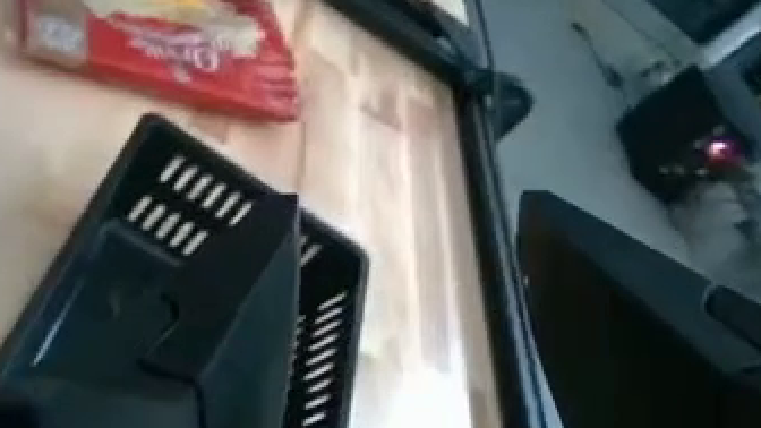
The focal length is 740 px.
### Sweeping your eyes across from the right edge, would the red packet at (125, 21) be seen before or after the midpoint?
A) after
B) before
A

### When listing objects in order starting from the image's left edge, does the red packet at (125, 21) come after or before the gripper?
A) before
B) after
A

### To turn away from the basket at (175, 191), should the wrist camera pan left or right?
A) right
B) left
A

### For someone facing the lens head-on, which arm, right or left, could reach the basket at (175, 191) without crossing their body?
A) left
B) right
B

